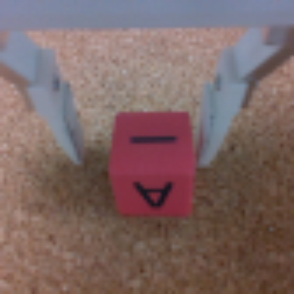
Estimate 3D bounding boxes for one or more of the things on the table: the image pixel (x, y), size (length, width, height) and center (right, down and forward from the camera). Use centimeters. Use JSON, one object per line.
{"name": "red cube", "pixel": [152, 169], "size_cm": [3.5, 3.3, 3.7], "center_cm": [0.3, 0.9, 16.9]}

